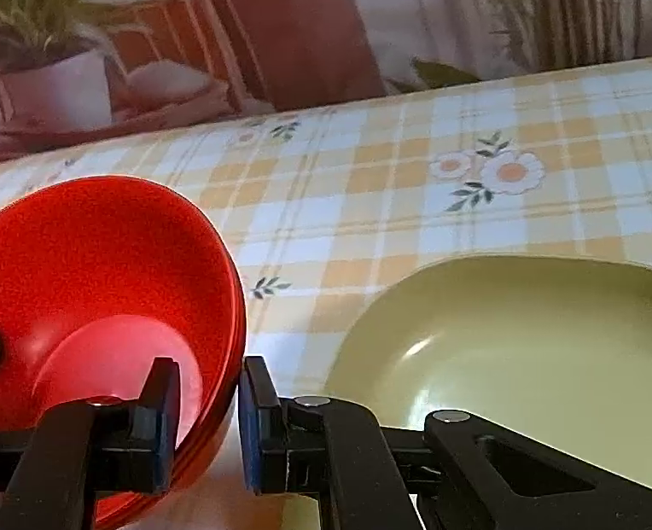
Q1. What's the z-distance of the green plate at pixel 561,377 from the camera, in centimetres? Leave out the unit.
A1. 24

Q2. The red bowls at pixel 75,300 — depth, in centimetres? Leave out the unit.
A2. 19

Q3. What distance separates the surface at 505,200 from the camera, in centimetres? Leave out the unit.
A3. 33

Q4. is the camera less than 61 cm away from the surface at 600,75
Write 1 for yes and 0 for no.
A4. 1

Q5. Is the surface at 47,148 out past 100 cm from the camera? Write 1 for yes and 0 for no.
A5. 0

